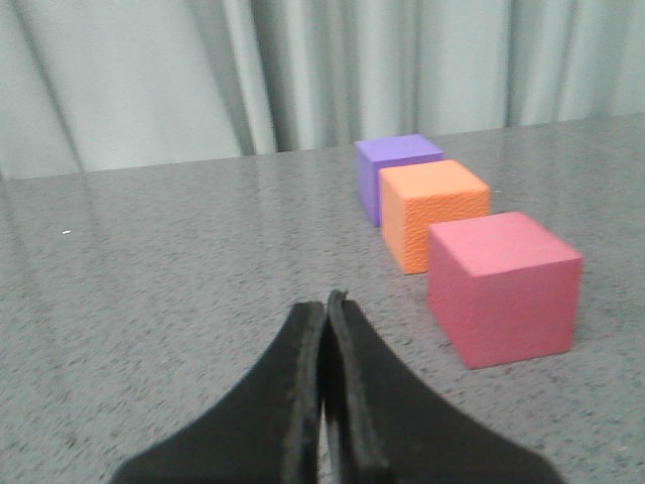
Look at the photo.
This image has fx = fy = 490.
[request] I'm wondering how far the orange block near column 426, row 194 is from the pink block near column 502, row 276. [cm] Digits only.
[reply] 10.3
[request] What's the camera depth reading for the pink block near column 502, row 276? [cm] Digits only.
[reply] 23.8
[request] Tell me if the pink block near column 502, row 276 would slide into a 4 cm opening without touching the sides. Yes or no?
[reply] No
